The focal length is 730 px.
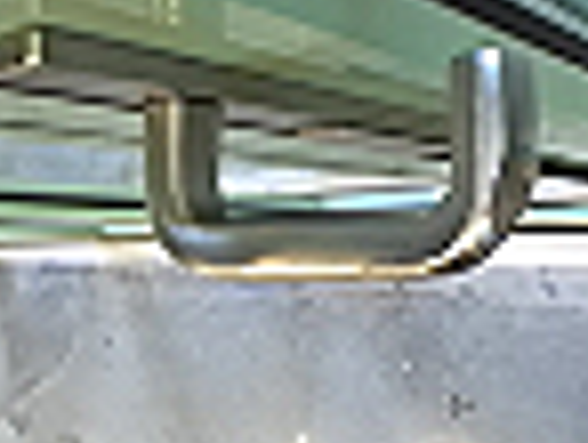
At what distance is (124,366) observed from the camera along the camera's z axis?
2.272 meters

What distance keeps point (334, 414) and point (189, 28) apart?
1516 mm

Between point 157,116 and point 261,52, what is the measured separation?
0.041 meters

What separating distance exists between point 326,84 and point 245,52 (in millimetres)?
43

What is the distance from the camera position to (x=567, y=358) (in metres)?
1.221

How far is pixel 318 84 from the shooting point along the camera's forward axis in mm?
265

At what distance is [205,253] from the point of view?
0.266 m

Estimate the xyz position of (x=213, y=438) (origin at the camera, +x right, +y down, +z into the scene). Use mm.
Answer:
(-199, 565, 1967)

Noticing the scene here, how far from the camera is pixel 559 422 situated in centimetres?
123.1

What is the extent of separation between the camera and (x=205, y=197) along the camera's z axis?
26.5 centimetres

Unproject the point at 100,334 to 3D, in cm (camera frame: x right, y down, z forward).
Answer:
(-57.2, 34.4, 237.1)

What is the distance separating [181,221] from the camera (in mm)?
266

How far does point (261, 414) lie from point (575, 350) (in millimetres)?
873

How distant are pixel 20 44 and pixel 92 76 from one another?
2.1 cm

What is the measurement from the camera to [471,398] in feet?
4.511

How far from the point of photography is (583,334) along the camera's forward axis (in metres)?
1.197

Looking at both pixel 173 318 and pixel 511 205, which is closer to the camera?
pixel 511 205

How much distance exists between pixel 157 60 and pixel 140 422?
2.112 metres

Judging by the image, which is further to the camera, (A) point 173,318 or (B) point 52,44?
(A) point 173,318

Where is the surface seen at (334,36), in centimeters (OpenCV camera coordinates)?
(1.3, -5.8, 22.7)
